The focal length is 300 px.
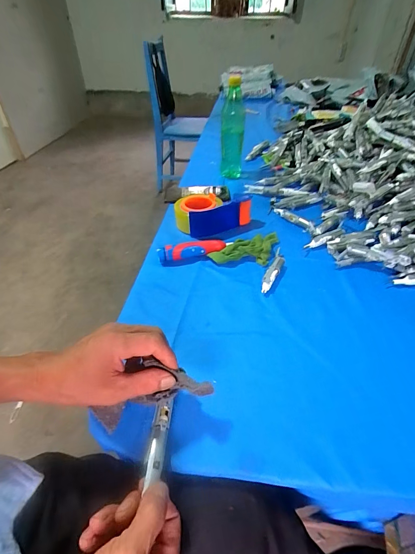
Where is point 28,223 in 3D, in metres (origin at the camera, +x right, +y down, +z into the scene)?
(-1.126, -0.337, 1.869)

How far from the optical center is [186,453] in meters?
0.319

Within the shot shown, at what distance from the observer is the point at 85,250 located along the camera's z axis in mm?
1649

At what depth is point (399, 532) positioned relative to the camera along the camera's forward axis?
539 millimetres

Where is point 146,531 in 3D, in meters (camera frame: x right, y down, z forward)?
(-0.048, 0.202, 0.235)

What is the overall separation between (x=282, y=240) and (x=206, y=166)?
0.439m

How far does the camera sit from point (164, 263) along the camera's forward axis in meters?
0.559

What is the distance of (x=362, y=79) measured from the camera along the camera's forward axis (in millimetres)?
1418

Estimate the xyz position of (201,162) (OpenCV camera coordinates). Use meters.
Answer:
(-0.018, -0.361, 0.938)

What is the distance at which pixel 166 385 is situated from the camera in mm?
316

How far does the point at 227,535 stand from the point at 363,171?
2.358ft

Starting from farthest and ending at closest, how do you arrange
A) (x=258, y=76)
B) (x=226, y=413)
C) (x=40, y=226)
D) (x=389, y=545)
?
(x=40, y=226) > (x=258, y=76) > (x=389, y=545) > (x=226, y=413)

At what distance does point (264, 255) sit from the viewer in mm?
560

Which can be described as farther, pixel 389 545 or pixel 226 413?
pixel 389 545

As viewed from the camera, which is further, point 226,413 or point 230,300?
point 230,300

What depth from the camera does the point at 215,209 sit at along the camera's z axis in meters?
0.608

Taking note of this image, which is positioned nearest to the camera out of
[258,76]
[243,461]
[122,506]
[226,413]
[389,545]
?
[122,506]

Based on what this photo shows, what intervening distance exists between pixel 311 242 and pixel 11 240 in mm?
1714

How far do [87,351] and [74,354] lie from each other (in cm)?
1.6

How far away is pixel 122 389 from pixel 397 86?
5.597ft

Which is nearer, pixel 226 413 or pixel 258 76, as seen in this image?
pixel 226 413

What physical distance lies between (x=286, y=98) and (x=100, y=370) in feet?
5.351

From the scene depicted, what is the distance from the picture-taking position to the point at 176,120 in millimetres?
2004
